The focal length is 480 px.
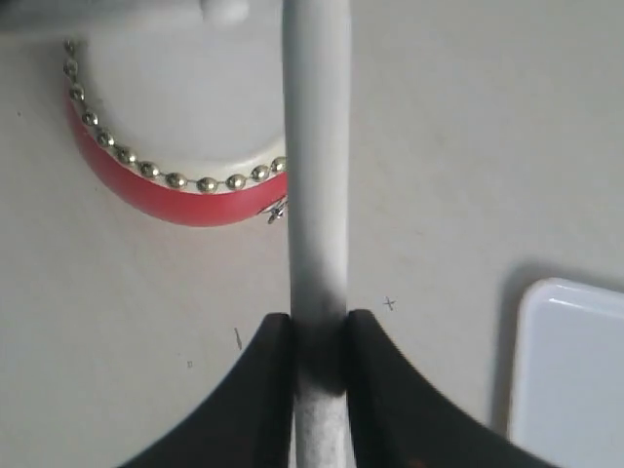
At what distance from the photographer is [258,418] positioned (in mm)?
73

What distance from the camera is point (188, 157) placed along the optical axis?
0.726 feet

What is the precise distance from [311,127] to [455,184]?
12.19 inches

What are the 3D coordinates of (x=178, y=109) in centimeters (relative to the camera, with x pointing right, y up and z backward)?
(-6.1, 4.9, -22.3)

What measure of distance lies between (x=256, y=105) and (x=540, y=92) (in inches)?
11.72

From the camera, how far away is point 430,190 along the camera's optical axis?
373 millimetres

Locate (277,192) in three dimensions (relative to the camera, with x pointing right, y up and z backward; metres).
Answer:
(-0.018, 0.012, -0.260)

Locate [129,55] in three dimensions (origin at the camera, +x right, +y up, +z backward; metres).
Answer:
(-0.083, 0.074, -0.223)

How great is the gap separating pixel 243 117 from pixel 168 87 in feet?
0.120

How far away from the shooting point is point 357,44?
381mm

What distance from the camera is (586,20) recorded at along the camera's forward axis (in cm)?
44.9

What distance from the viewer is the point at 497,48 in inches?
16.39

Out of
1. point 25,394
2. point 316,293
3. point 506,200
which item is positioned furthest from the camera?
point 506,200

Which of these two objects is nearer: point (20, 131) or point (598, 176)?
point (20, 131)

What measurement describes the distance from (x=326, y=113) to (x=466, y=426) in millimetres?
58

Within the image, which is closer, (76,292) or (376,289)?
(76,292)

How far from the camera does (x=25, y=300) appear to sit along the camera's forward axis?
0.290 m

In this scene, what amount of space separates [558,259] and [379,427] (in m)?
0.373

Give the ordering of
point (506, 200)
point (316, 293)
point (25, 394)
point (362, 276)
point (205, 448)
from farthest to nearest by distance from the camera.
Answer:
point (506, 200)
point (362, 276)
point (25, 394)
point (316, 293)
point (205, 448)

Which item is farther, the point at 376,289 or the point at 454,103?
the point at 454,103

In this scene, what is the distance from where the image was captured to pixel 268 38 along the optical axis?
0.241 metres

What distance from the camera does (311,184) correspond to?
0.096 metres

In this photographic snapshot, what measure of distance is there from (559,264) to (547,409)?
11.2 centimetres
